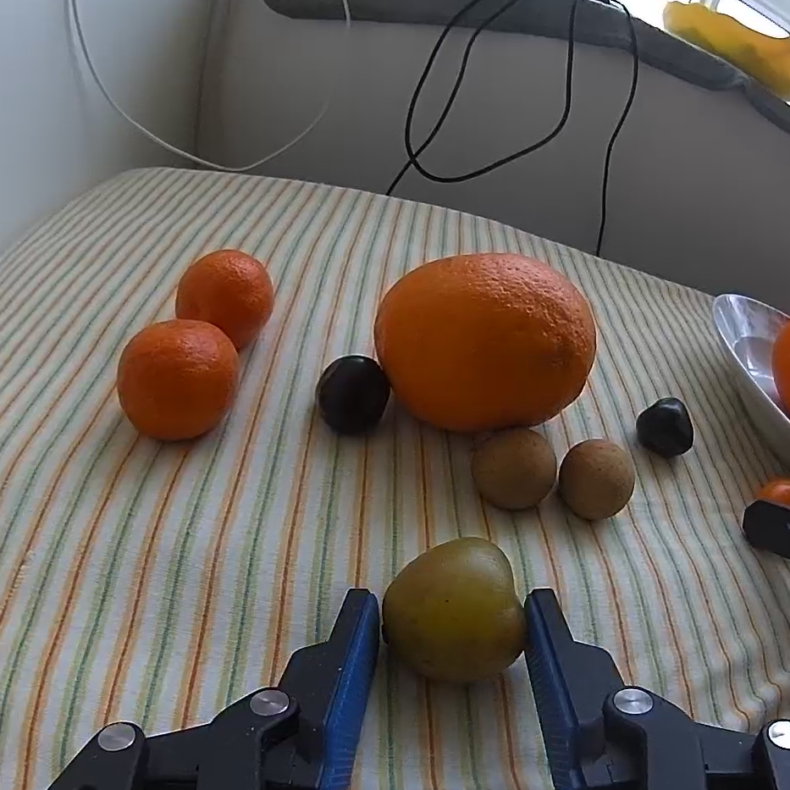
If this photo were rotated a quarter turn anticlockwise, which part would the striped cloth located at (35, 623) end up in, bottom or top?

Bottom.

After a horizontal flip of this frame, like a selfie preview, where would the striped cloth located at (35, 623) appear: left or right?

Right.

